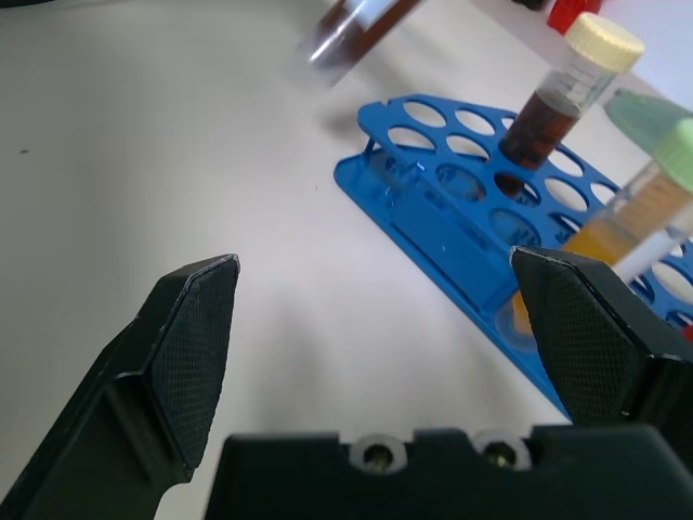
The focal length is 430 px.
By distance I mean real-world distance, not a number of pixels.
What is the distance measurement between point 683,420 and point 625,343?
0.039 feet

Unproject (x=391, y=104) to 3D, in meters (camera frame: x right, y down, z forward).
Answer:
(0.029, -0.090, 0.246)

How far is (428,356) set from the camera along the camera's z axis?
196mm

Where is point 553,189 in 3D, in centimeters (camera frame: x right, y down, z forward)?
(13.7, -4.6, 27.3)

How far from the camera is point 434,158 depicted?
221 mm

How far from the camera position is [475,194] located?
0.728 ft

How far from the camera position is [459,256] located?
21.0cm

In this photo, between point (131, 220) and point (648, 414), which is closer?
point (648, 414)

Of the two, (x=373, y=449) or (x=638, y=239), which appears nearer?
(x=373, y=449)

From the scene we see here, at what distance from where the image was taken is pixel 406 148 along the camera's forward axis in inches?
8.89

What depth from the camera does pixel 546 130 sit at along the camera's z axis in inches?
9.02

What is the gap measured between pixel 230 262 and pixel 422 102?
20.5 centimetres

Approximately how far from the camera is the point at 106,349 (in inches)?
2.46

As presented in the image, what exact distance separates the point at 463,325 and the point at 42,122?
0.236 metres

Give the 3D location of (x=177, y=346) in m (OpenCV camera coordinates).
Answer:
(-0.026, 0.014, 0.068)

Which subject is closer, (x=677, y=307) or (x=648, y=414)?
(x=648, y=414)

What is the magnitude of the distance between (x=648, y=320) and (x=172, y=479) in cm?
8.0

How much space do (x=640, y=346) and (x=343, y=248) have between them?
0.169m

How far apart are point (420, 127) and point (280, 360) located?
149 mm

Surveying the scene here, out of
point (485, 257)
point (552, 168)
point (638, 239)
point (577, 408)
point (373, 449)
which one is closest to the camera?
point (373, 449)

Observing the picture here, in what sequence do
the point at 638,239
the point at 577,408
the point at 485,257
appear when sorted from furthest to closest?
the point at 485,257 → the point at 638,239 → the point at 577,408

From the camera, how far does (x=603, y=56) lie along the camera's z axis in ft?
0.637

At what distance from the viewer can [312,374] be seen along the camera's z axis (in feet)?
0.562
